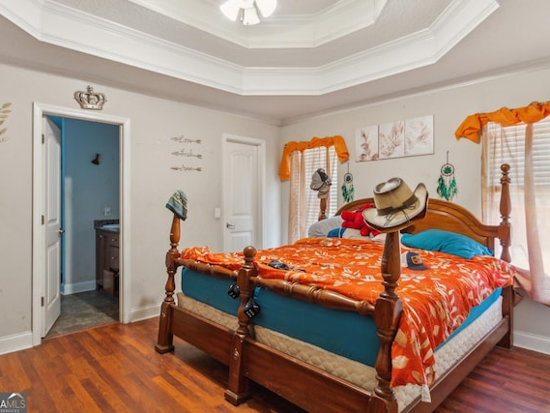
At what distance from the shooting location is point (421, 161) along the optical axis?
3635mm

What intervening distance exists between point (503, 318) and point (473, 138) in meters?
1.64

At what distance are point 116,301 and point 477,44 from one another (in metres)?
4.62

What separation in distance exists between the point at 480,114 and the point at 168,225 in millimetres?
3402

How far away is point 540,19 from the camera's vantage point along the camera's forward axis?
90.7 inches

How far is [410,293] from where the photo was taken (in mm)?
1762

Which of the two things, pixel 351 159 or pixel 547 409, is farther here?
pixel 351 159

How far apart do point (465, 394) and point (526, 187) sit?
5.87ft

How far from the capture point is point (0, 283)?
2.85 metres

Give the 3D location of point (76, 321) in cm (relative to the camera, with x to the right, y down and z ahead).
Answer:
(-206, 120, 354)

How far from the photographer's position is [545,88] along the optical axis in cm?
289

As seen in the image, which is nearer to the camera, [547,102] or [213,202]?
[547,102]

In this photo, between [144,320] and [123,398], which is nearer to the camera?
[123,398]

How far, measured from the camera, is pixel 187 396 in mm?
2185

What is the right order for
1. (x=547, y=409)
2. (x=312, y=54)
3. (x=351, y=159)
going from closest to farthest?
(x=547, y=409), (x=312, y=54), (x=351, y=159)

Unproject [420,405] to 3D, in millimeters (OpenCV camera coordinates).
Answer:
(712, 971, 1662)

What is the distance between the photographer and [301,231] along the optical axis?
15.5 ft

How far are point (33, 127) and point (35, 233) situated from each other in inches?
36.7

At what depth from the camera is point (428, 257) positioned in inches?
107

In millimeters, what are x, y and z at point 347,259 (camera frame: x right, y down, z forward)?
(583, 428, 2743)

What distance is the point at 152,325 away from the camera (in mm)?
3488

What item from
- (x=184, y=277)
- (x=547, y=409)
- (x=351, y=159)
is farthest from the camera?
(x=351, y=159)

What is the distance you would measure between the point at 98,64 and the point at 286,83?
1880mm
